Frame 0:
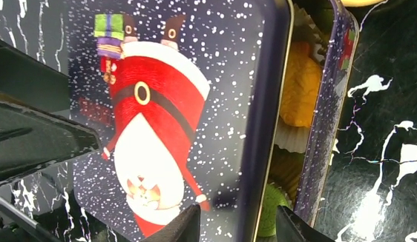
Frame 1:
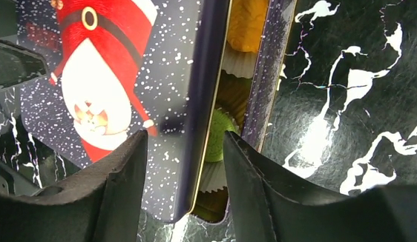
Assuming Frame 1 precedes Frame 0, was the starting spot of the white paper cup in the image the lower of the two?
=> No.
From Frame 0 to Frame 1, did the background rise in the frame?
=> Yes.
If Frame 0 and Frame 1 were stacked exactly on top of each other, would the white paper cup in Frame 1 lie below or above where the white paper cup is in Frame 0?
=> Above.
